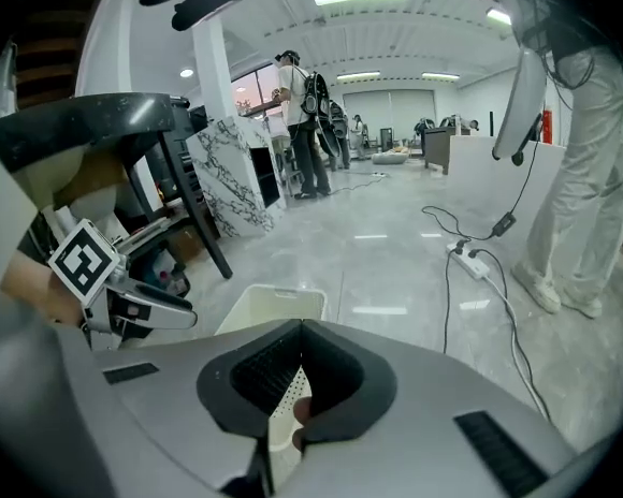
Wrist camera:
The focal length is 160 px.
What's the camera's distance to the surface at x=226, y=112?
1117 mm

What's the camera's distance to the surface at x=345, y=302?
561 mm

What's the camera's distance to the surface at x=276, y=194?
1261 mm

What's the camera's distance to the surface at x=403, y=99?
3713 mm

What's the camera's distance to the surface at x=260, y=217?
1051 mm

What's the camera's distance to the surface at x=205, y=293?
686 mm

